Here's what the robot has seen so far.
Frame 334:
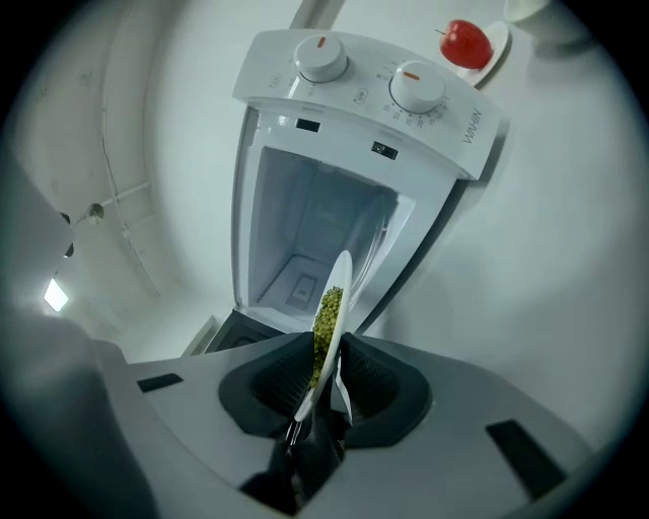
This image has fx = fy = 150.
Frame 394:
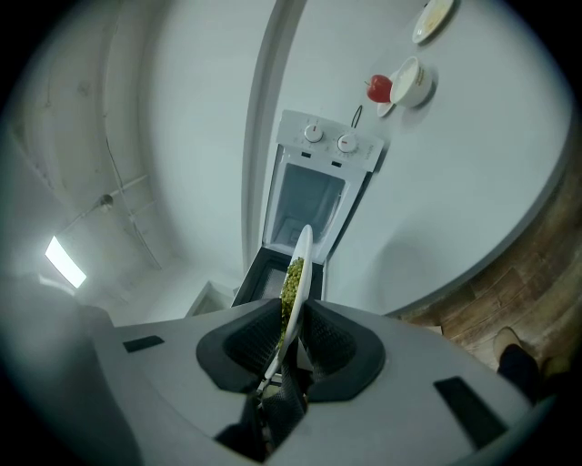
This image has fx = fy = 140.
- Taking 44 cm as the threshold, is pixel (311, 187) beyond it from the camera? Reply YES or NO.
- YES
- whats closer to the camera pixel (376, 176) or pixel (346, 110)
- pixel (376, 176)
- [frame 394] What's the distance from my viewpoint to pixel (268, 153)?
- ~108.6 cm
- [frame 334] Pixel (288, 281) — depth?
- ~40.3 cm
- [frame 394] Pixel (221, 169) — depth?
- ~110.5 cm
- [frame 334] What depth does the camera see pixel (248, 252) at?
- ~21.3 cm
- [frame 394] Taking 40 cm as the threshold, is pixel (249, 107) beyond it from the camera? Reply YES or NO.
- YES
